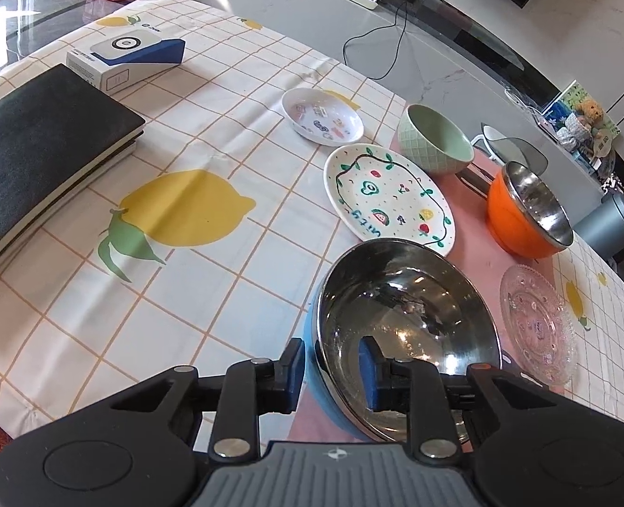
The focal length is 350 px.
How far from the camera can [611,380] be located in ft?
1.123

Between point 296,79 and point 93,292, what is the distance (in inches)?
13.31

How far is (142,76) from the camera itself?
0.966 ft

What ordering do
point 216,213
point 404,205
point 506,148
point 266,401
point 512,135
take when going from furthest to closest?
point 512,135, point 506,148, point 404,205, point 216,213, point 266,401

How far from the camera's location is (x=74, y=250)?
192 millimetres

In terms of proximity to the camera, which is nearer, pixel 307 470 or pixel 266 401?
pixel 307 470

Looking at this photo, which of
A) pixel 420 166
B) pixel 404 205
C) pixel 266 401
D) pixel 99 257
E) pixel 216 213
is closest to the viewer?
pixel 266 401

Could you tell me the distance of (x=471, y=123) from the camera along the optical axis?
130.3cm

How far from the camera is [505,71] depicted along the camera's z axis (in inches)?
50.99

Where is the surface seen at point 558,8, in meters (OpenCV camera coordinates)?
(1.021, -1.065, 0.941)

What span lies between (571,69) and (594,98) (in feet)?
0.623

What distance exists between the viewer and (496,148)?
1081 millimetres

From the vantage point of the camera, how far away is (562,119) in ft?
4.197

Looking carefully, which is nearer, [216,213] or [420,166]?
[216,213]

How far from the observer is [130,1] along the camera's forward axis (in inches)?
45.14

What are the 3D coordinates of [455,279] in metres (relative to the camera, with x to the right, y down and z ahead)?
(0.086, 0.015, 0.200)

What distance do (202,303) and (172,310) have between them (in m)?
0.020

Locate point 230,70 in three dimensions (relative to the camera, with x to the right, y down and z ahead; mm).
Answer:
(-97, -210, 361)

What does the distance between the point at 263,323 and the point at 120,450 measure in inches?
6.55

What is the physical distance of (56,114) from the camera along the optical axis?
0.675 ft

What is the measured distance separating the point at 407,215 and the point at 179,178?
0.674ft

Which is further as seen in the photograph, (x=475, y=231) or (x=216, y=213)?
(x=475, y=231)

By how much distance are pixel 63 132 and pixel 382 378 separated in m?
0.263
